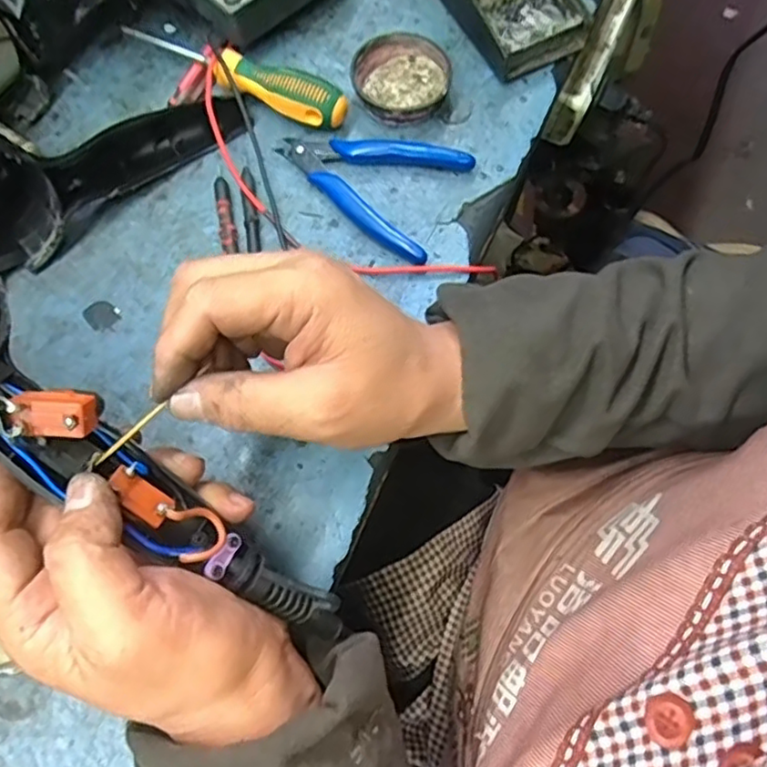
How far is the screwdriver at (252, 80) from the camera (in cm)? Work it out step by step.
Opposite edges: (122, 26), (346, 115)
Real span across the line of sight ≈ 15.6 cm
Span in pixels = √((346 − 122)² + (115 − 26)²) = 241 px
Focal length ≈ 640 px
Depth = focal length × real span / span in pixels = 640 × 15.6 / 241 = 41.4 cm
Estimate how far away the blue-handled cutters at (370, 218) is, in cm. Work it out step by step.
Opposite edges: (282, 155), (474, 157)
Real span across the line of sight ≈ 11.9 cm
Span in pixels = √((474 − 282)² + (157 − 155)²) = 192 px
Depth = focal length × real span / span in pixels = 640 × 11.9 / 192 = 39.7 cm
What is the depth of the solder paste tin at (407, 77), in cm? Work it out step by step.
Opposite edges: (350, 74), (451, 74)
Real span across the line of sight ≈ 6.6 cm
Span in pixels = 451 − 350 = 101 px
Depth = focal length × real span / span in pixels = 640 × 6.6 / 101 = 41.8 cm
